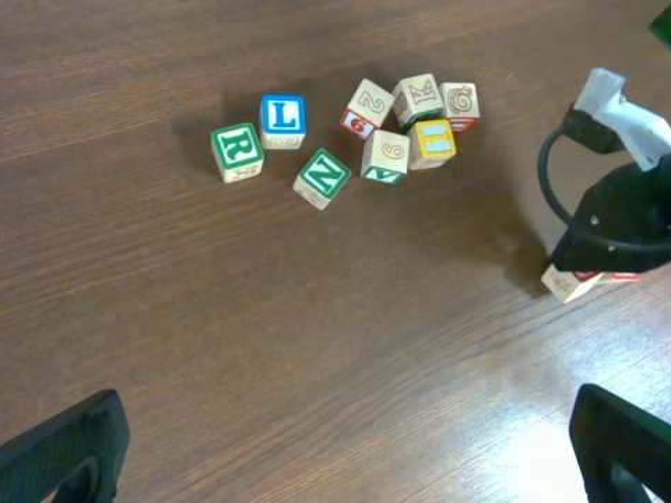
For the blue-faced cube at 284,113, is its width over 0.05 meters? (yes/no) no
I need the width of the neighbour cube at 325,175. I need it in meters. Somewhere near 0.029 meters.
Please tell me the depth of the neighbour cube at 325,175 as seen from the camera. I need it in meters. 0.333 meters, roughly.
